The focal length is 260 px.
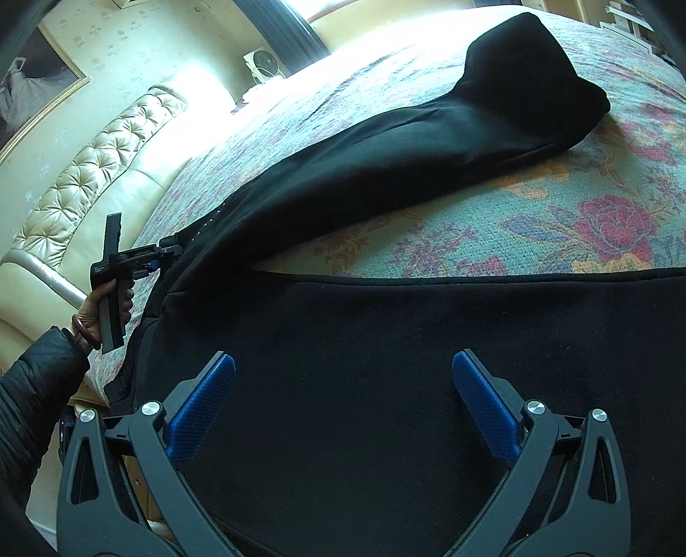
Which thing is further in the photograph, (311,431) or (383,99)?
(383,99)

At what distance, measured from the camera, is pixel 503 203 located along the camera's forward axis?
0.129m

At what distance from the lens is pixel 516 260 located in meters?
0.110

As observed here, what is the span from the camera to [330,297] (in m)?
0.148

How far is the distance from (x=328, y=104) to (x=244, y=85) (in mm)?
1967

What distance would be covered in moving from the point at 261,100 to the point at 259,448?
120.7 cm

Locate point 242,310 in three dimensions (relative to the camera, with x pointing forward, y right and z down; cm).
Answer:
(18.3, -7.5, 2.2)

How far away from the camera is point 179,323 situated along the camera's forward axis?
0.203m

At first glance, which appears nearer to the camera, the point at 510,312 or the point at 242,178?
the point at 510,312

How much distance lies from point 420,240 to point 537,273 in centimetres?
6.8

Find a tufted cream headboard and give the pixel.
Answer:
(86,171)

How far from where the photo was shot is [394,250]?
0.497 feet

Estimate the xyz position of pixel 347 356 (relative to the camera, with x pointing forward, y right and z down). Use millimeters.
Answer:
(127, 1, 37)

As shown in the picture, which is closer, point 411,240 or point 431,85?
point 411,240

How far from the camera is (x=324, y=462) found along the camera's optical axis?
103mm

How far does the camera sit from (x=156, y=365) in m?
0.195

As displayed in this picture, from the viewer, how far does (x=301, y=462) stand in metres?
0.108

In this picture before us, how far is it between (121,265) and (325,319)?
11.98 inches
